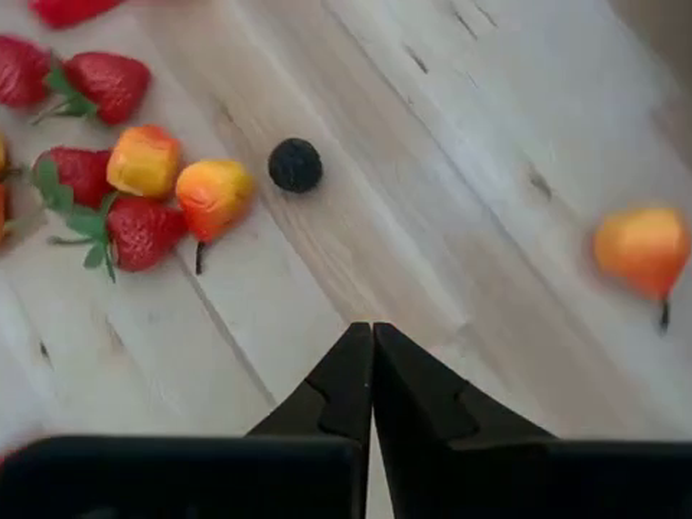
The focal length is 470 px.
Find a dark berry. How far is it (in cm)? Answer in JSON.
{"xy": [296, 170], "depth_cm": 19.1}
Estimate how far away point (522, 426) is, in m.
0.061
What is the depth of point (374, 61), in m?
0.211
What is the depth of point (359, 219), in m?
0.204
